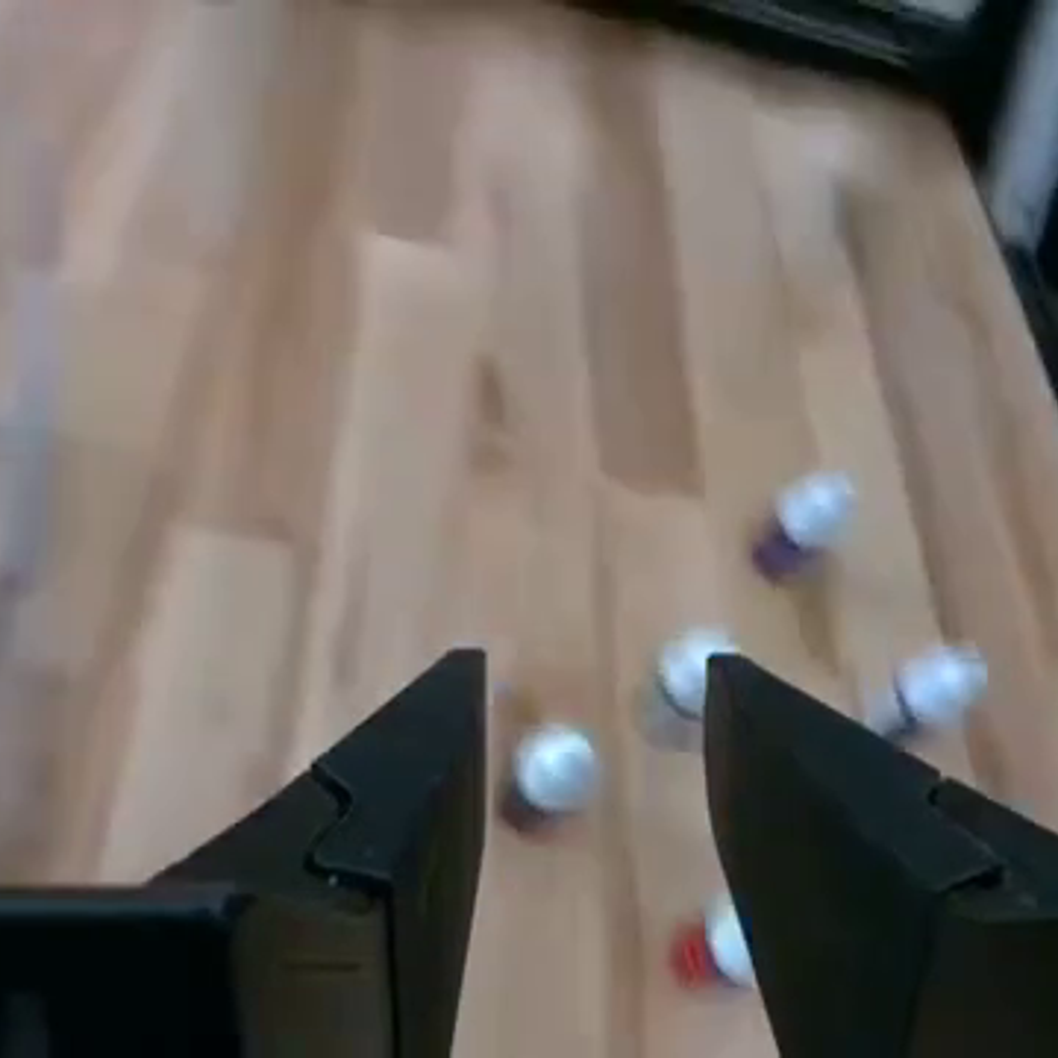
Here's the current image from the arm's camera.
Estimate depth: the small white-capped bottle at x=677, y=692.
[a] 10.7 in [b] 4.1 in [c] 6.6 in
a
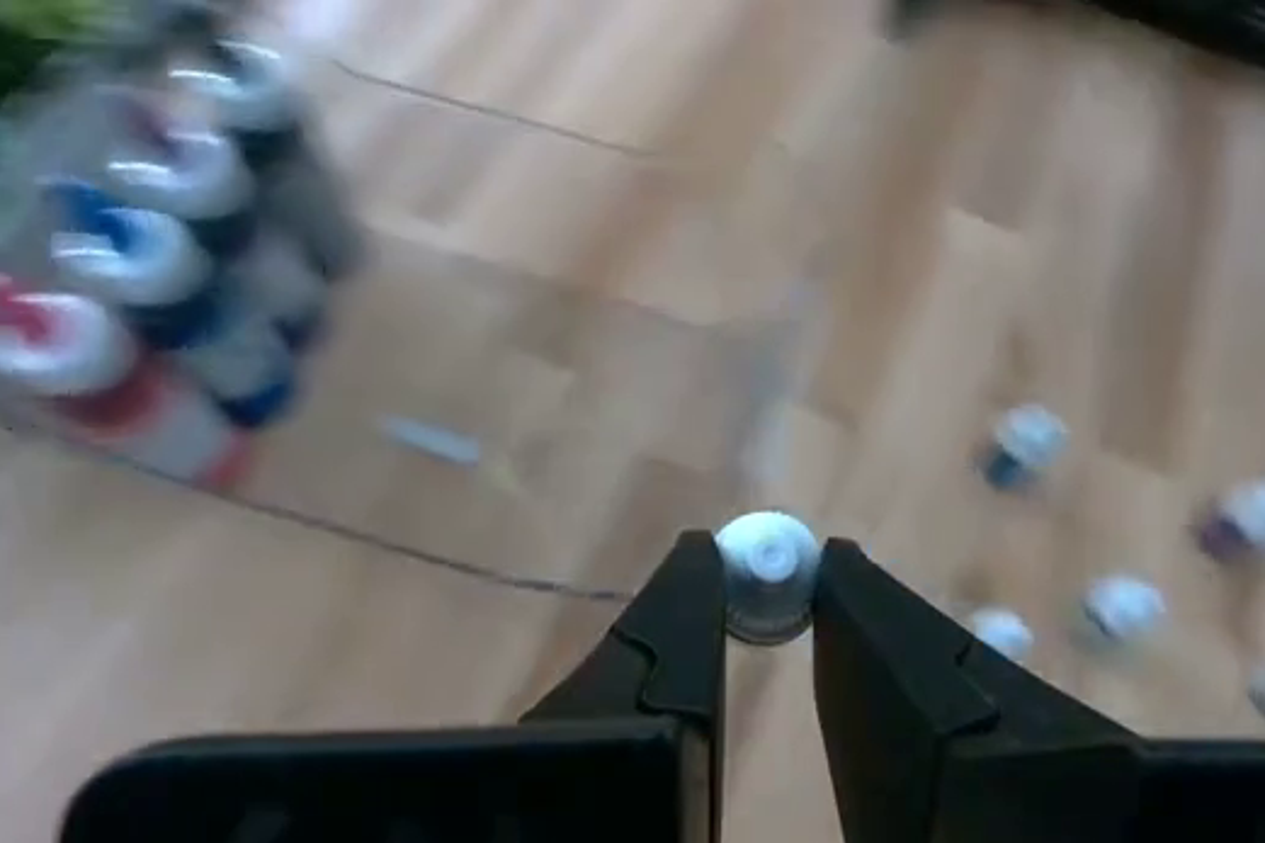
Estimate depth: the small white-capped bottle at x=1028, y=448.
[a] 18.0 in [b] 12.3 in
b
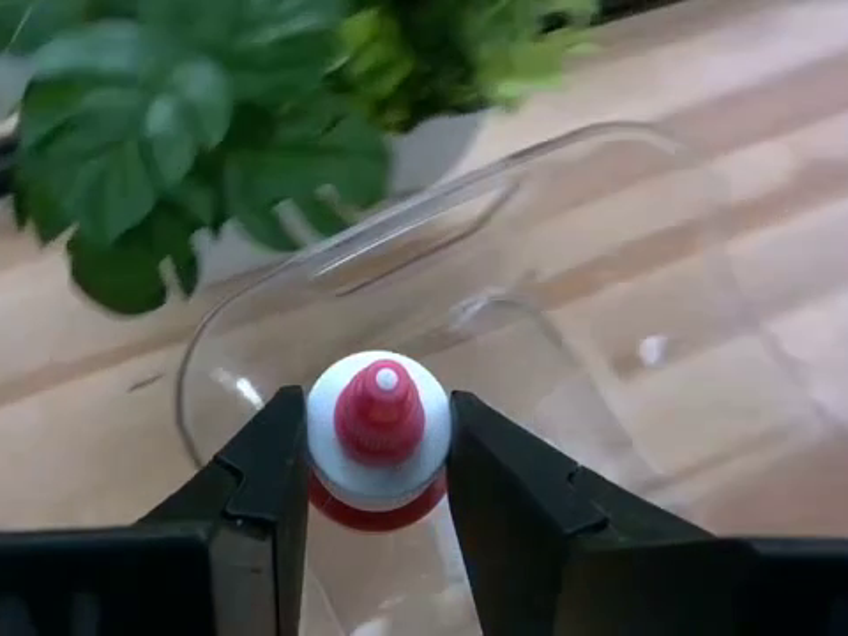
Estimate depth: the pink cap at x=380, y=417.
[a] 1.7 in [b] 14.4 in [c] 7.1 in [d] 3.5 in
d
